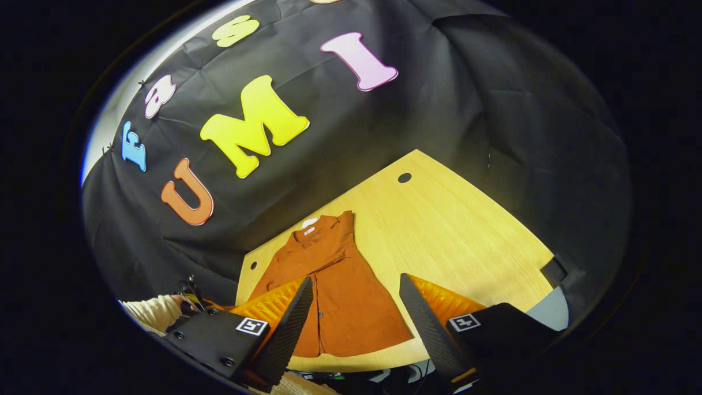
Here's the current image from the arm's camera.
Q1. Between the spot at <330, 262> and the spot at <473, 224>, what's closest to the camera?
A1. The spot at <473, 224> is the nearer one.

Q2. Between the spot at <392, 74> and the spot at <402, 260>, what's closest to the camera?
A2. The spot at <402, 260> is the nearer one.

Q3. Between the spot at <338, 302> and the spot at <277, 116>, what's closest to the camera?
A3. The spot at <338, 302> is the nearer one.

